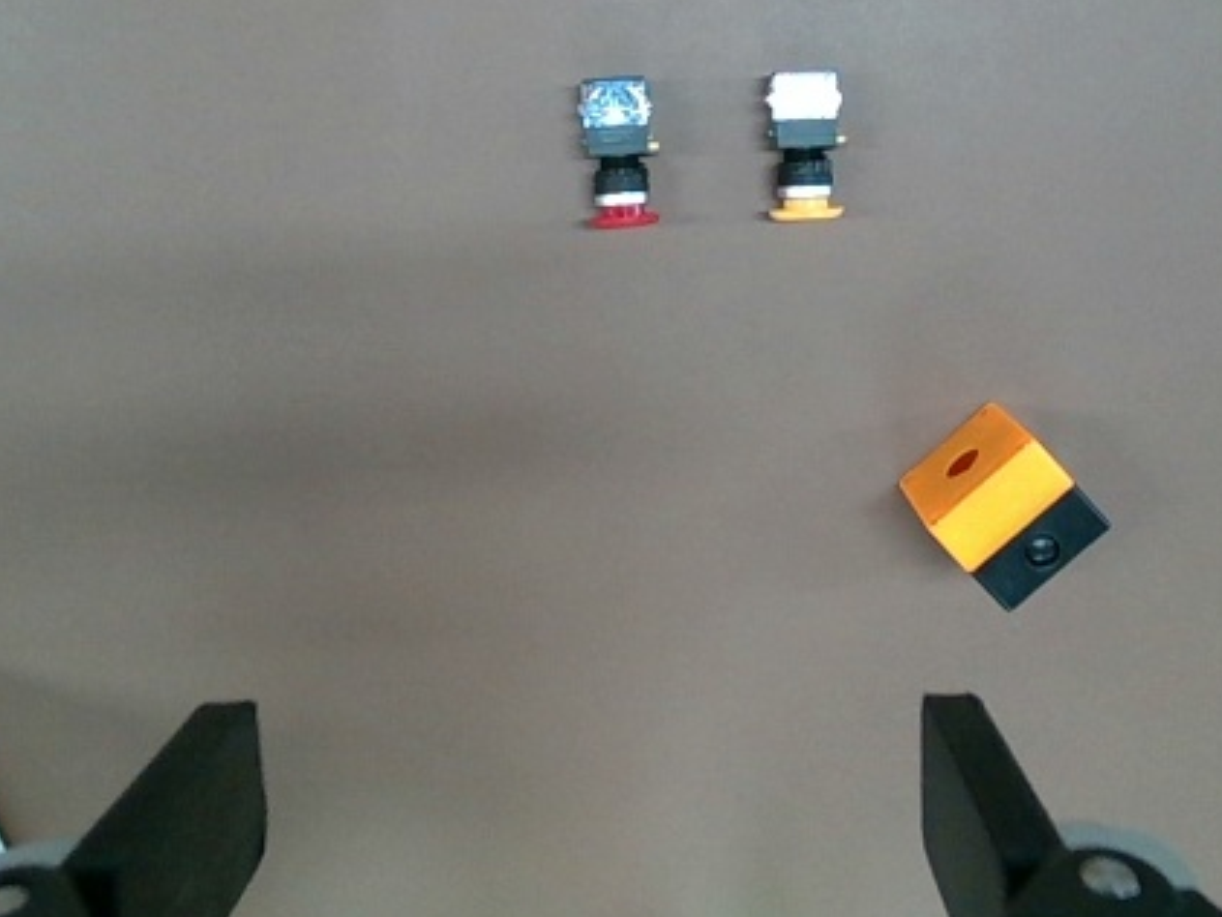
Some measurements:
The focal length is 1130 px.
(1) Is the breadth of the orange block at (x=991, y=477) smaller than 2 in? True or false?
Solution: false
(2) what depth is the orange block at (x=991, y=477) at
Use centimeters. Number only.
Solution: 56.9
